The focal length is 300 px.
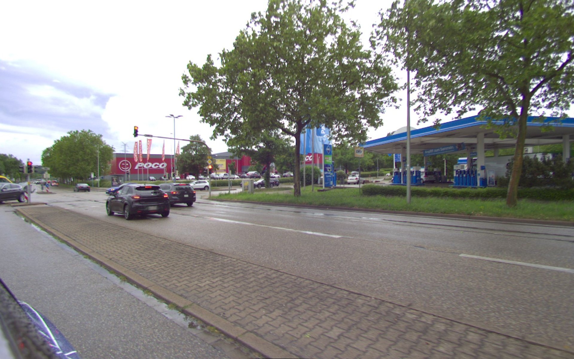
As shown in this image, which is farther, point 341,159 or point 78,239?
point 341,159

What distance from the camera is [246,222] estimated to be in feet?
37.6

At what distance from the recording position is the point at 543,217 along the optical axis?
34.4 ft

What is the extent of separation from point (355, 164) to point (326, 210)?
41720 millimetres

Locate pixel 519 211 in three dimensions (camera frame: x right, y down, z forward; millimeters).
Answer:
(9086, 1232, 11424)

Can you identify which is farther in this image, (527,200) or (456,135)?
(456,135)

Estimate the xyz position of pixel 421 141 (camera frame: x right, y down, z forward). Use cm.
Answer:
(1471, -383, 3164)

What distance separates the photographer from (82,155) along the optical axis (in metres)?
71.1

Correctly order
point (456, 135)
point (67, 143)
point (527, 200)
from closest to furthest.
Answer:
point (527, 200)
point (456, 135)
point (67, 143)

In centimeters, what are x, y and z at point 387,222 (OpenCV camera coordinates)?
(385, 158, 1092)

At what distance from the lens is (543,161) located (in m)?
15.2

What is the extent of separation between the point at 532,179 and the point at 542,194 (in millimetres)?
825

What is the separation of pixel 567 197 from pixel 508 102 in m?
5.19

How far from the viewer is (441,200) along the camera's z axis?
50.3ft

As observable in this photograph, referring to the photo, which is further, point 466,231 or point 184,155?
point 184,155

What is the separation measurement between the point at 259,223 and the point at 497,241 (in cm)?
706

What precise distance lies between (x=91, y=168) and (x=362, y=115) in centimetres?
7413

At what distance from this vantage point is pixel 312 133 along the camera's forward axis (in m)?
27.0

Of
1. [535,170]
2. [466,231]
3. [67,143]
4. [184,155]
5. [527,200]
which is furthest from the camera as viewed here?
[67,143]

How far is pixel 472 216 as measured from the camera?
11.7 m

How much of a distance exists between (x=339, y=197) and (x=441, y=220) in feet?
26.6

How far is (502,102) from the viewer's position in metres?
14.8

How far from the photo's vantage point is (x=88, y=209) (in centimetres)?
1821
